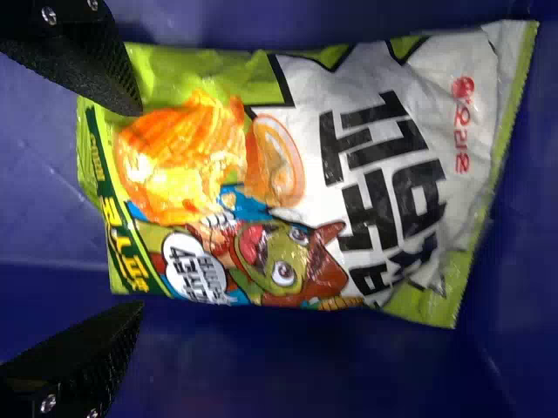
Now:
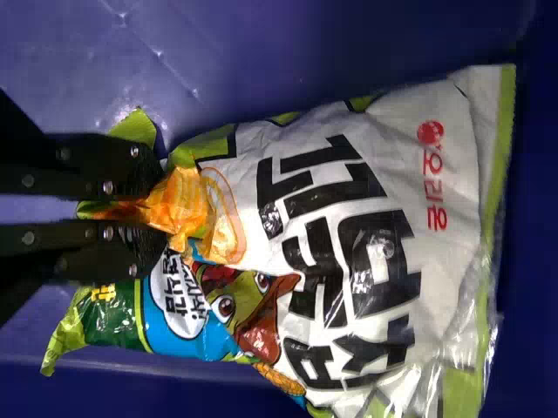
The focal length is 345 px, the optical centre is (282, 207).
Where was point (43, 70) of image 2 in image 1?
out of view
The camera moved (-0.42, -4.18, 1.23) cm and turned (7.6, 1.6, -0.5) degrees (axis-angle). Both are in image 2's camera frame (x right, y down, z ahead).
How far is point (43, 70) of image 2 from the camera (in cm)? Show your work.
In image 1: out of view, so can't triangulate
Depth: about 19.1 cm
